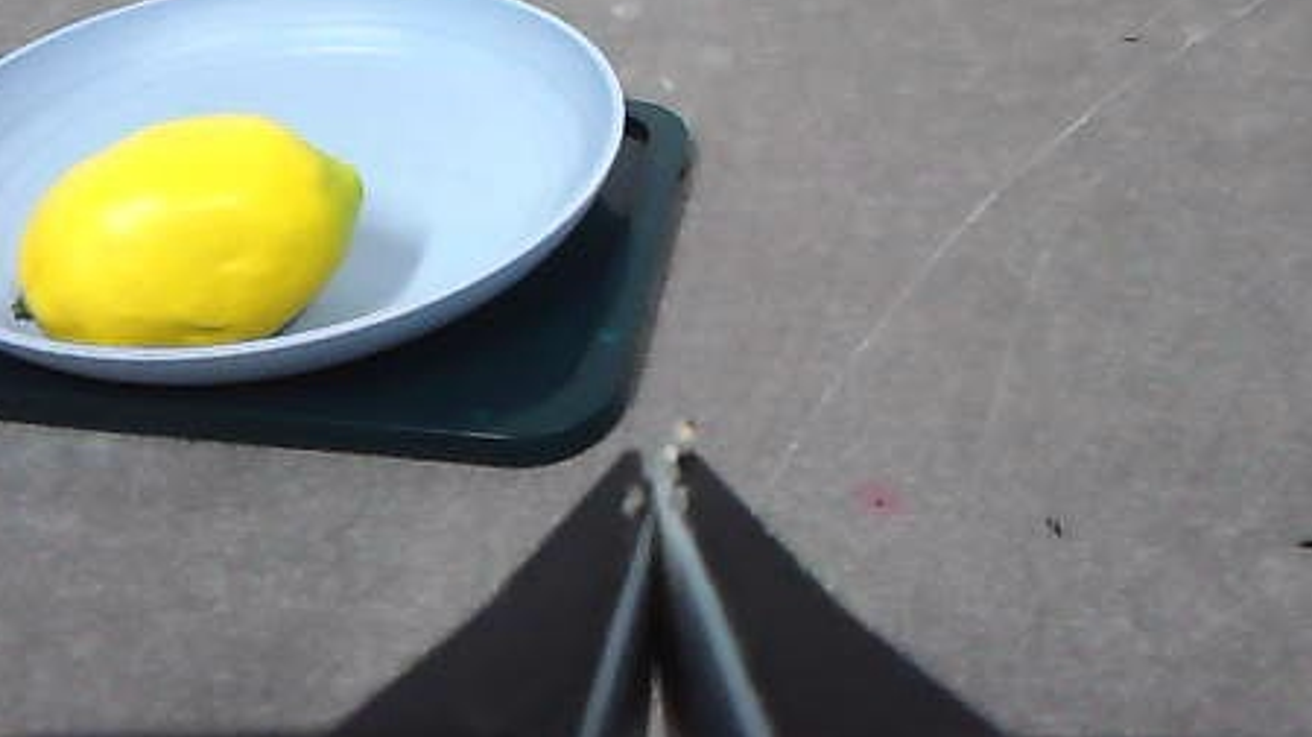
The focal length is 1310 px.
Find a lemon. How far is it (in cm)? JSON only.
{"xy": [197, 232], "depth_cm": 29.4}
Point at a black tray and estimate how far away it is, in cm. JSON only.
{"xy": [527, 378], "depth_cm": 31.8}
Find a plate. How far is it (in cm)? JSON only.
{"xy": [474, 115], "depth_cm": 40.6}
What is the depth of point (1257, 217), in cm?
37.9
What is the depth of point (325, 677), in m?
0.255
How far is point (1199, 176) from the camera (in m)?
0.398
